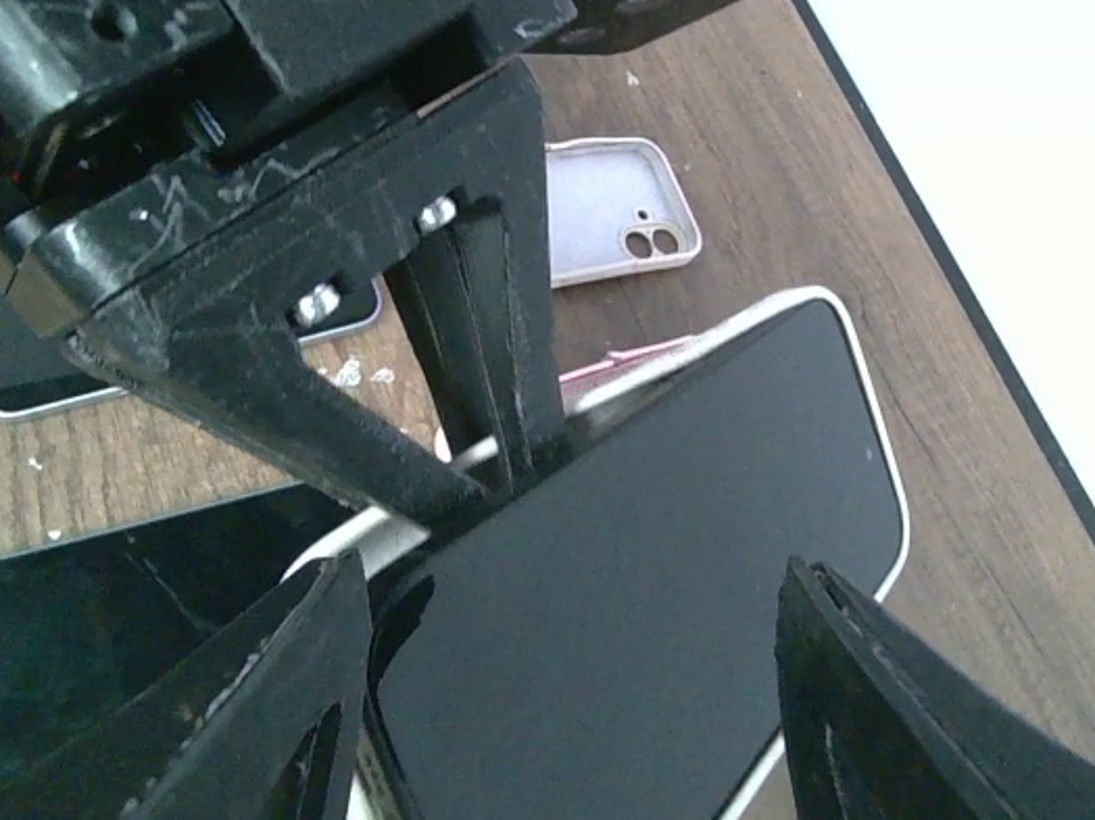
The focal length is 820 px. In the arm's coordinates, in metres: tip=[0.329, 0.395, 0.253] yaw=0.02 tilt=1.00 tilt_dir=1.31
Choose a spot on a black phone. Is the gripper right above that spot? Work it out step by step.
Black phone: at (17, 372)
Where the gripper would land: (515, 638)
Offset right in the picture: about -0.122 m
Offset up in the picture: about 0.104 m
Picture right, in the arm's axes = (cos(yaw), sin(yaw)) = (cos(0.02), sin(0.02)) = (1.000, 0.020)
Picture up, in the arm's axes = (-sin(yaw), cos(yaw)) = (-0.020, 1.000)
Move = offset right * picture right + offset up * picture up = -0.122 * (1.000, 0.020) + 0.104 * (-0.020, 1.000) = (-0.124, 0.102) m
New position = tip + move = (0.329, 0.395) + (-0.124, 0.102) = (0.205, 0.497) m
Distance to move = sqrt((-0.124)^2 + 0.102^2) = 0.161 m
Lined up (within 0.02 m)? 0.161 >= 0.02, so no
